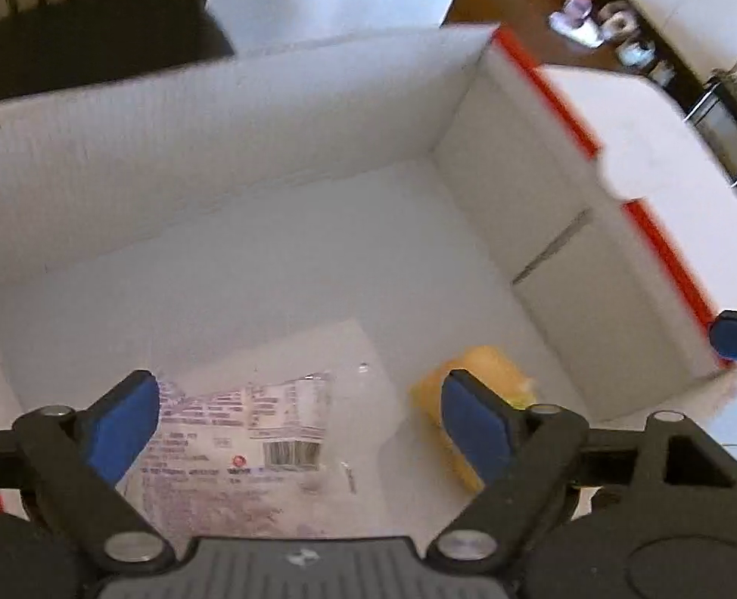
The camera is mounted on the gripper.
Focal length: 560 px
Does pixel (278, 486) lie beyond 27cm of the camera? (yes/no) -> no
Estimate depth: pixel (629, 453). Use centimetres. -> 8.8cm
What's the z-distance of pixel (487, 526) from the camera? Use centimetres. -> 6.9cm
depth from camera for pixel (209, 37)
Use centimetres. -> 81.0cm
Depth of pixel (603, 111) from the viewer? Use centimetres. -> 45.4cm
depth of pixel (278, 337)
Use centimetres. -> 27.7cm
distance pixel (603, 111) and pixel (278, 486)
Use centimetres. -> 41.9cm
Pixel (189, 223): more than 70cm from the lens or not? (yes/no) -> no
